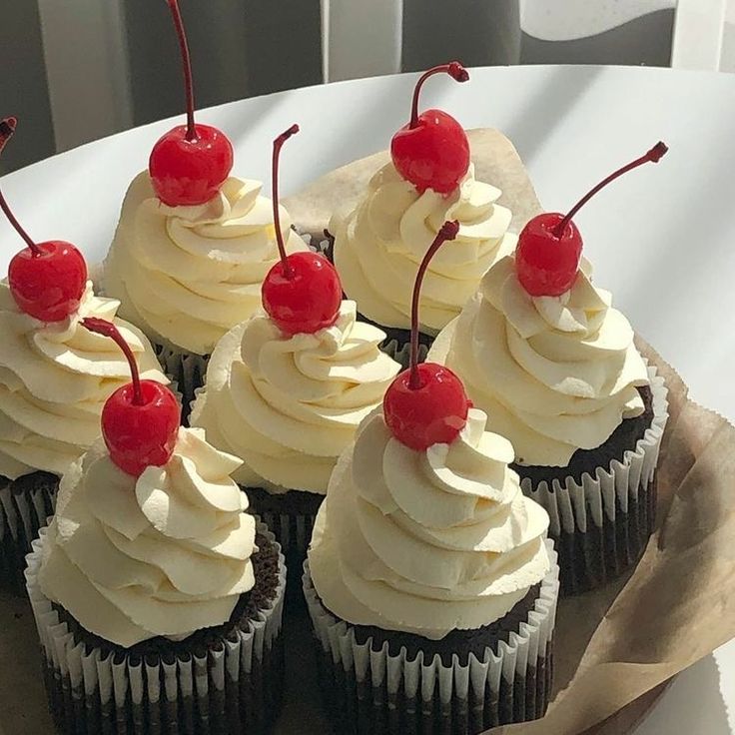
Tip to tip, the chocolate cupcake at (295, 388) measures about 0.126 m.
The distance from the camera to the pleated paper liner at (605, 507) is 0.674 m.
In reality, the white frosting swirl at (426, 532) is 0.062 m wide.
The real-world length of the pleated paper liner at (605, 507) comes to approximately 0.067 m.
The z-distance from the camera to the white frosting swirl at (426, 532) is 0.595 m.
